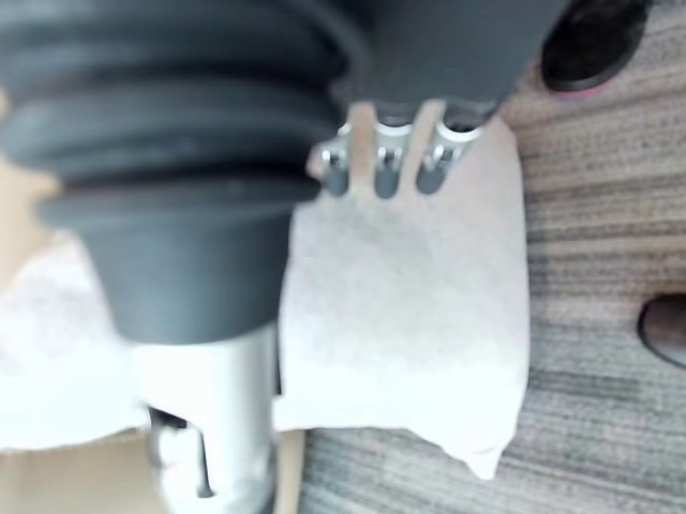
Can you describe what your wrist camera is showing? My dark grey and silver gripper is above a soft-looking white item that lies partly on a streaky grey surface, with a tan area at the left and dark objects at the right edge.
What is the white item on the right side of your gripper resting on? A grey, streaky surface
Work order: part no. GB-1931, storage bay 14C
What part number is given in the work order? GB-1931
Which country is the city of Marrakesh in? Marrakesh is in Morocco.
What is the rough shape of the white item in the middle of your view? Roughly rectangular
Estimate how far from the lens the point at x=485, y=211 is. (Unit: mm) approximately 261 mm
